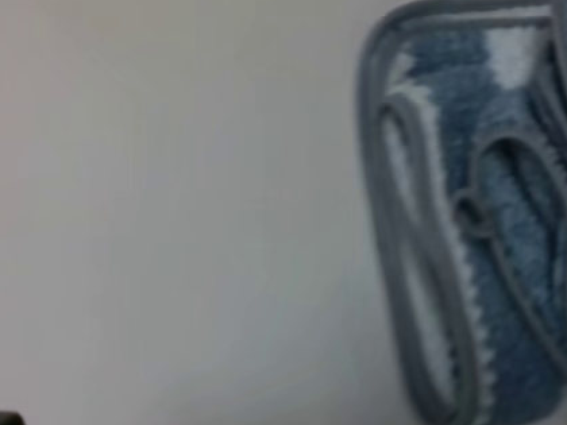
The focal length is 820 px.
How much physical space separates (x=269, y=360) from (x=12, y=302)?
3.66 inches

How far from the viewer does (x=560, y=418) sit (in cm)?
34.8

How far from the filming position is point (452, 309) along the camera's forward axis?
30.3cm

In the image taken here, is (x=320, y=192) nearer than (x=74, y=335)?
No

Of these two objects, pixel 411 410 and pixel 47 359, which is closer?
pixel 47 359

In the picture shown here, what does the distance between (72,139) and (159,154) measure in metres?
0.031

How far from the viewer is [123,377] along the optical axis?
0.295 meters

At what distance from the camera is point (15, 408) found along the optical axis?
282 millimetres

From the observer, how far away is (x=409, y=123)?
0.998 ft

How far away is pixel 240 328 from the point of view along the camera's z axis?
31.0 centimetres

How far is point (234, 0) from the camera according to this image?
328mm

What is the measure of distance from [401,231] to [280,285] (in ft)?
0.173

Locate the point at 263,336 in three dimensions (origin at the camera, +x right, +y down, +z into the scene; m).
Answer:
(-0.008, 0.048, 0.312)

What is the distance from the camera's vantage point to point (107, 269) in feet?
0.979

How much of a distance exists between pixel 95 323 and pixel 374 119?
12.9 centimetres

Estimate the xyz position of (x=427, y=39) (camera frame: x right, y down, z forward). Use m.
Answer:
(0.058, -0.070, 0.332)

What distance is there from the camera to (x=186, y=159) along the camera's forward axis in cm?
31.3

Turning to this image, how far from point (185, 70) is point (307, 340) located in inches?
4.44

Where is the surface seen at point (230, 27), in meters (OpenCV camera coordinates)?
(-0.020, -0.071, 0.326)

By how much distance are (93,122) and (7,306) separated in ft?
0.235
